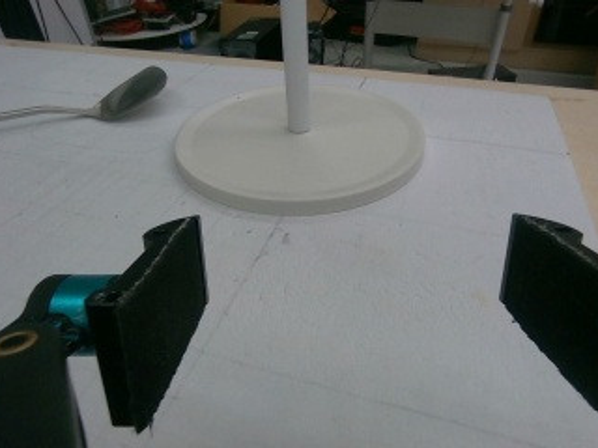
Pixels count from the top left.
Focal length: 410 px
| the spot at pixel 498,178 minus the spot at pixel 165,336 depth (mm) | 218 |
| the spot at pixel 77,116 minus the spot at pixel 460,249 depth (mm) | 168 |
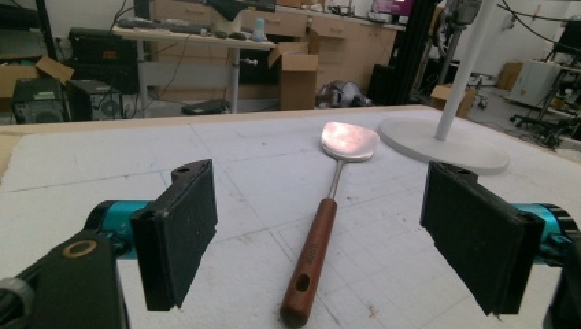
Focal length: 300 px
| the spot at pixel 134,29 minus the spot at pixel 358,140 depth (mm) | 970 |
| the spot at pixel 130,89 minus the spot at pixel 403,298 depth (mm) | 2107 |
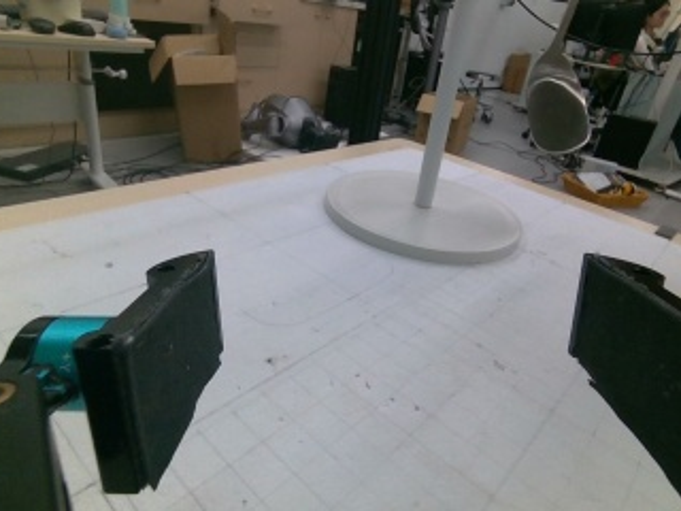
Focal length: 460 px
| the spot at pixel 307,84 minus the spot at pixel 484,448 depth (mm) | 3072 |
| the spot at pixel 256,218 minus the spot at pixel 147,365 depth (mm) | 372 |
